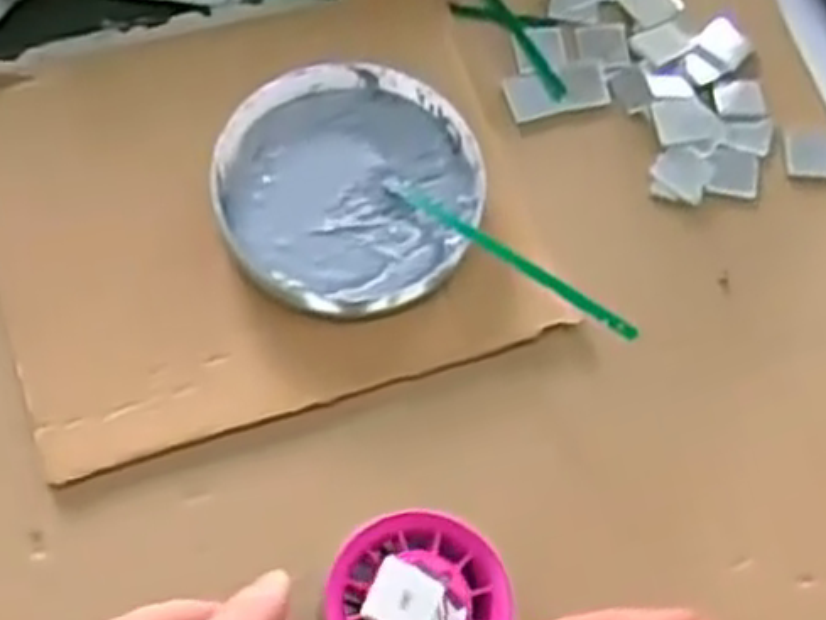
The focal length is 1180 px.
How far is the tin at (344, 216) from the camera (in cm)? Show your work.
Opposite edges: (209, 187), (487, 187)
Real size ≈ 10.6 cm
Size in pixels = 487 − 209 = 278 px
Distance = focal length × real size ÷ size in pixels = 1180 × 10.6 ÷ 278 = 45.0 cm
